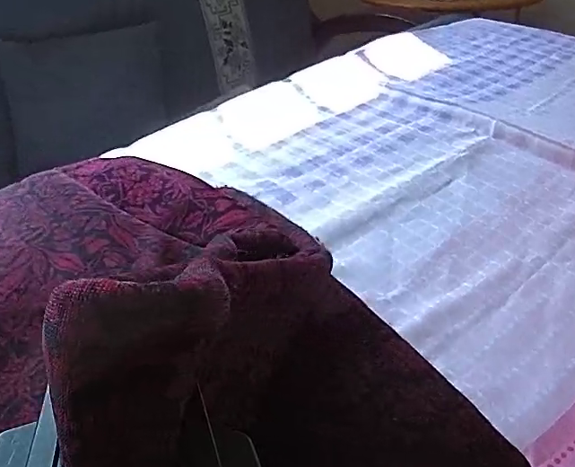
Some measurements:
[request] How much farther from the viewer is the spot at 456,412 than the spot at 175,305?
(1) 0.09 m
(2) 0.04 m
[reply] 1
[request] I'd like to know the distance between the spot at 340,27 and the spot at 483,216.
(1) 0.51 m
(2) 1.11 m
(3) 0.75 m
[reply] 2
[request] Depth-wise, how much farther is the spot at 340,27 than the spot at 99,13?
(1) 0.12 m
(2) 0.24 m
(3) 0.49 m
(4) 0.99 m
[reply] 2
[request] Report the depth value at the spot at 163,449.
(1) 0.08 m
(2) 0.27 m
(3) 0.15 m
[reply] 1
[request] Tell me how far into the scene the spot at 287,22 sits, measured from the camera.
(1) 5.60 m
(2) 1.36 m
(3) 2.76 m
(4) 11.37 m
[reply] 2
